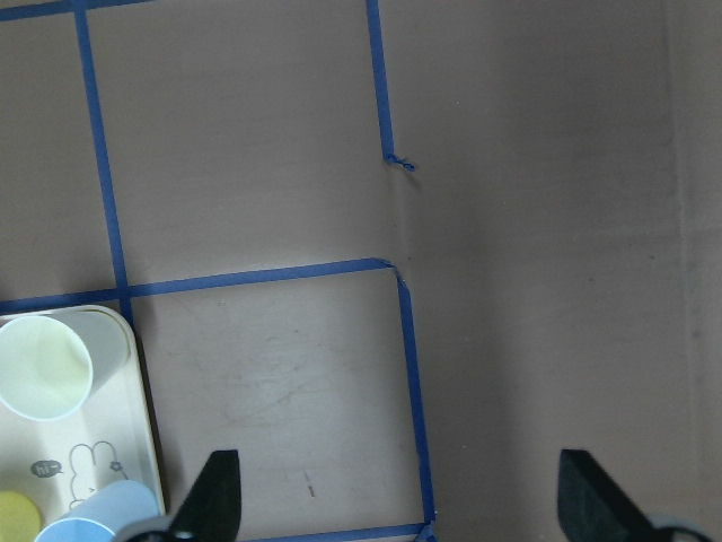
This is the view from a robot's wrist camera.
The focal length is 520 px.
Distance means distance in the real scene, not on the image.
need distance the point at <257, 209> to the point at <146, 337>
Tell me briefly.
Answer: Looks like 14.8 cm.
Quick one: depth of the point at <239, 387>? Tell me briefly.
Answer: The point at <239, 387> sits about 45.7 cm away.
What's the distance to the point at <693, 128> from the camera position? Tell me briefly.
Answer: The depth is 43.3 cm.
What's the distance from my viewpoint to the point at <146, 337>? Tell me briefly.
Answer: 45.5 cm from the camera.
